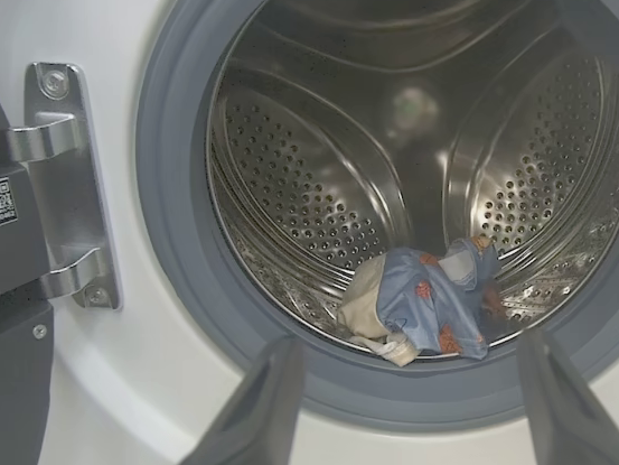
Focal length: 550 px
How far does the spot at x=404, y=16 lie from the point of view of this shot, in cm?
Roughly 52.7 cm from the viewpoint.

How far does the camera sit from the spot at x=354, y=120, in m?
The camera is 0.581 m from the spot at x=354, y=120.

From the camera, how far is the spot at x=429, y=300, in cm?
Close to 43.3 cm.

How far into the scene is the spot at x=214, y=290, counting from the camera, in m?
About 0.340 m from the camera.

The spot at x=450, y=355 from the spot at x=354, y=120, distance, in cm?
That's roughly 28.1 cm.

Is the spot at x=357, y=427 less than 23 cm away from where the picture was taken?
no

